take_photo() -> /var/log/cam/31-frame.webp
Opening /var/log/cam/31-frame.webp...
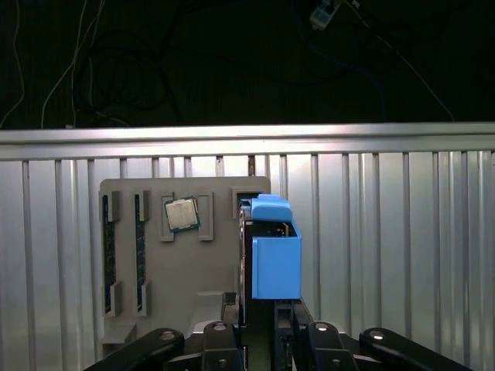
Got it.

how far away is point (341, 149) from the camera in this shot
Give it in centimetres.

38.9 cm

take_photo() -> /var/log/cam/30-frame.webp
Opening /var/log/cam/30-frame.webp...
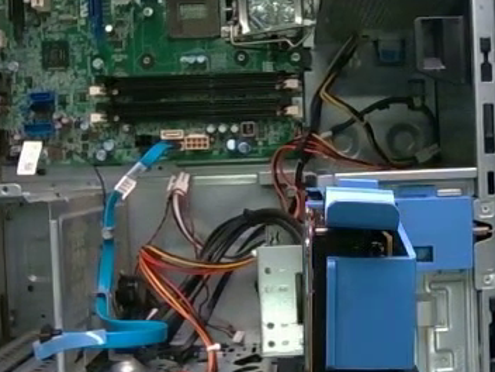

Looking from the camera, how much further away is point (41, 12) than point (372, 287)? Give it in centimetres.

33.1 cm

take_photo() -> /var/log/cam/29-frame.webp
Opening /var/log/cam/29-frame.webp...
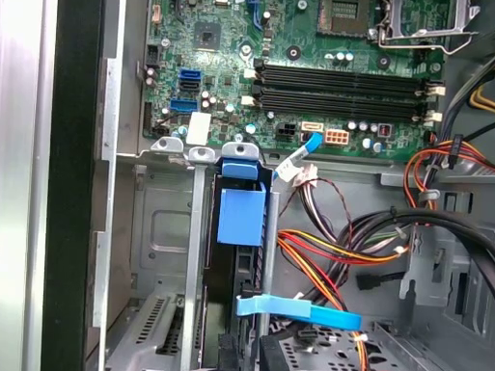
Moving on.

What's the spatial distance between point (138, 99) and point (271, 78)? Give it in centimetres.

10.9 cm

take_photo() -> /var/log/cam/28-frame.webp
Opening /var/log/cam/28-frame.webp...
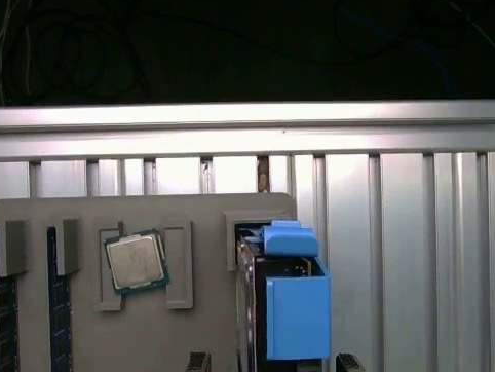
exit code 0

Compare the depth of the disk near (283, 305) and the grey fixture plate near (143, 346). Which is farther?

the grey fixture plate

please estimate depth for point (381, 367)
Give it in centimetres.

28.3 cm

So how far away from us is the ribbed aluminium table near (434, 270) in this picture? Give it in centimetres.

28.9 cm

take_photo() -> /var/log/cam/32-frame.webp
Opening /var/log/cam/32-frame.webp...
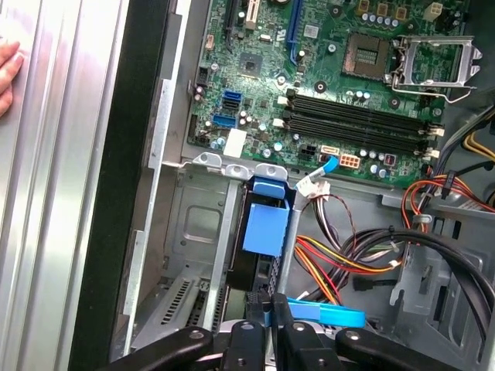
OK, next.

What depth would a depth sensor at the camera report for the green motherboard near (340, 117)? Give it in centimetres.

29.4 cm

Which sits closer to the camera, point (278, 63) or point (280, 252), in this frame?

point (280, 252)

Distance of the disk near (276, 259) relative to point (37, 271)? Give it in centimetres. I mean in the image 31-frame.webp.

38.1 cm

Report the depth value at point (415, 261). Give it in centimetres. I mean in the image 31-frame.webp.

39.6 cm

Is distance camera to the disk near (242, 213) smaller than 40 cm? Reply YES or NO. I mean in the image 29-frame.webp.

YES

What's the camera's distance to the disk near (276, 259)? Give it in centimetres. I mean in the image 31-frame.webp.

11.8 cm

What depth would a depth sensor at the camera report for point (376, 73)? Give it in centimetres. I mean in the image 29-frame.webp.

32.3 cm

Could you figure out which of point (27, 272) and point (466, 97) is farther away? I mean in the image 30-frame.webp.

point (27, 272)

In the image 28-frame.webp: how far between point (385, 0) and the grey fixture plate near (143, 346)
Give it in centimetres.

115.1 cm

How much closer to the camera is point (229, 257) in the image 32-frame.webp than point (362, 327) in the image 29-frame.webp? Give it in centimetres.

17.1 cm

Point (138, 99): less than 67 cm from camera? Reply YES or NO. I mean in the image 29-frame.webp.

YES

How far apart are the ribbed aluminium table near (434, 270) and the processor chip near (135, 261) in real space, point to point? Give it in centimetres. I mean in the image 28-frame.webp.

21.1 cm

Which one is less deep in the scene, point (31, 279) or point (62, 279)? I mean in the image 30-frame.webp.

point (62, 279)

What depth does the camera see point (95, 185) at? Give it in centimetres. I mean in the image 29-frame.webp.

16.1 cm

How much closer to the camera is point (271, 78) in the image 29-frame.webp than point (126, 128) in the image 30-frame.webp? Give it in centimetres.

12.7 cm

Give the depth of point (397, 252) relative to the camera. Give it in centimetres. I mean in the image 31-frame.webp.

39.5 cm

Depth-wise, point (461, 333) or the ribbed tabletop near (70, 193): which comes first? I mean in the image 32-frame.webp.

point (461, 333)

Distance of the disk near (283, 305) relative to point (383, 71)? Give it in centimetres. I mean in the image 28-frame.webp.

111.3 cm

